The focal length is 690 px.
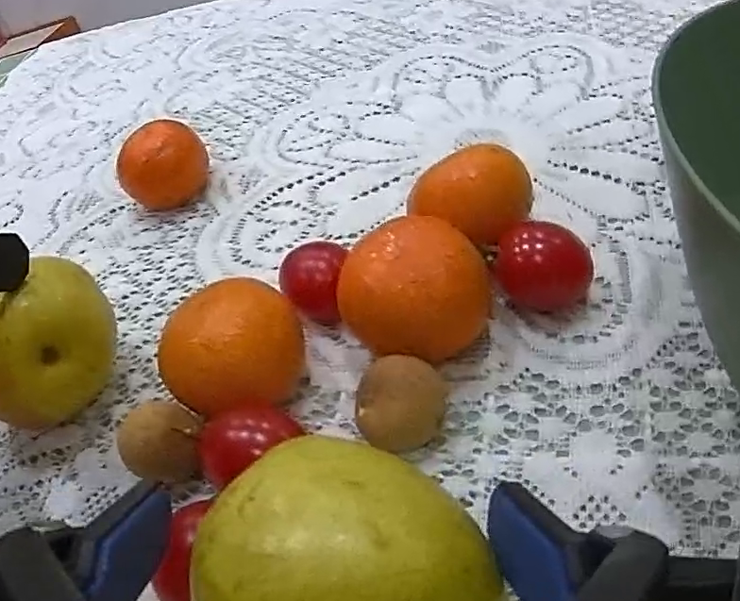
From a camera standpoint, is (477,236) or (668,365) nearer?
(668,365)

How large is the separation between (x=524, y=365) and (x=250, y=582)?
130 mm

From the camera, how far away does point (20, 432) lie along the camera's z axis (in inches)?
9.55

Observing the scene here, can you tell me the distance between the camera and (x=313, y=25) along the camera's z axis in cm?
46.6

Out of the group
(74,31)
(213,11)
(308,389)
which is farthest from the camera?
(74,31)

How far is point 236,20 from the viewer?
51.5 centimetres

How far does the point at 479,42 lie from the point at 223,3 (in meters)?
0.277

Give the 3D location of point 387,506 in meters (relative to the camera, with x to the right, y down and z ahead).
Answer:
(0.003, 0.035, 0.117)

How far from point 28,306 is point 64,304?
0.041 ft

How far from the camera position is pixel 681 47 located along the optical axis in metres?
0.185

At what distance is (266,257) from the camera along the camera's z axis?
0.938 ft

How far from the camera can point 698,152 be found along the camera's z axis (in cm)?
19.8

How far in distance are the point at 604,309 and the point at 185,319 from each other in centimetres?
13.5

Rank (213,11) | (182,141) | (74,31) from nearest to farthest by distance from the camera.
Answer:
(182,141)
(213,11)
(74,31)

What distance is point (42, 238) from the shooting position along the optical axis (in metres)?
0.343

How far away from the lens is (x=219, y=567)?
0.373ft

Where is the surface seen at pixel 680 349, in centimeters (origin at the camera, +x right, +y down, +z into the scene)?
(9.8, 1.5, 20.8)

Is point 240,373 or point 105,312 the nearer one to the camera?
point 240,373

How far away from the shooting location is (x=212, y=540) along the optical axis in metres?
0.119

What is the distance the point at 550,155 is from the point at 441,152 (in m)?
0.048

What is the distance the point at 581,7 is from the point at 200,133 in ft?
0.808

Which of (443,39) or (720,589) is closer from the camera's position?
(720,589)

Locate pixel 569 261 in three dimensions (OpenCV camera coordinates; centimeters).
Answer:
(6.2, -1.2, 21.5)
